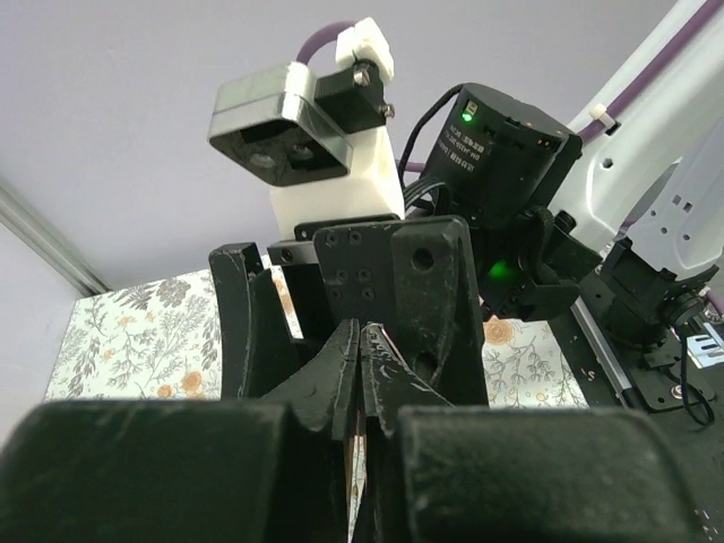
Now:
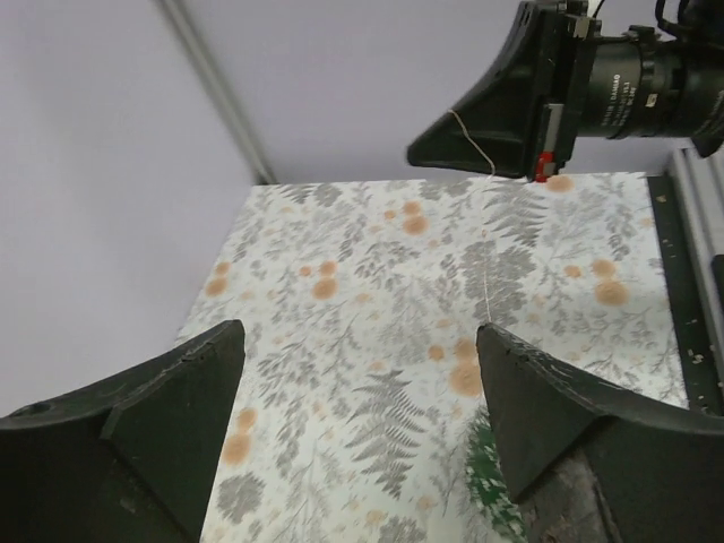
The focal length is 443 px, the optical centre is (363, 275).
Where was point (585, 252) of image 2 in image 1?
hidden
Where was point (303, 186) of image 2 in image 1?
[143, 287]
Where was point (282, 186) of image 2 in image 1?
[116, 292]
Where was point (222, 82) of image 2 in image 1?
[2, 188]
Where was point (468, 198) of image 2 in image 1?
hidden
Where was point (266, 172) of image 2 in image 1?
[92, 280]
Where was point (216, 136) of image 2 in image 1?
[10, 253]
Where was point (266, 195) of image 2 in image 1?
[97, 307]
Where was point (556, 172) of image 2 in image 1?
moved
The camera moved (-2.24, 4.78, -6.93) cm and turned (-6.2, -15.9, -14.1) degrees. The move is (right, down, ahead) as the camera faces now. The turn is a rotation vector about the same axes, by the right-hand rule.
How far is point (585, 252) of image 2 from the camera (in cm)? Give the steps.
Same point in image 1: hidden, so can't triangulate
Depth by eye ≈ 61.7 cm
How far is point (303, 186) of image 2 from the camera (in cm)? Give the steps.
Same point in image 1: (143, 287)
Lens distortion: small
Without the rotation = (143, 287) rotated by (6.2, 15.9, 14.1) degrees = (288, 205)
Disparity in y = 205 − 186 = 19 px
Pixels from centre = 205 − 275 = -70 px
Depth = (focal length × move down − pixels from centre × move ahead) / disparity = (443 × 4.78 − (-70) × (-6.93)) / 19 = (2117.54 − 485.1) / 19 = 1632.44 / 19 = 85.9 cm
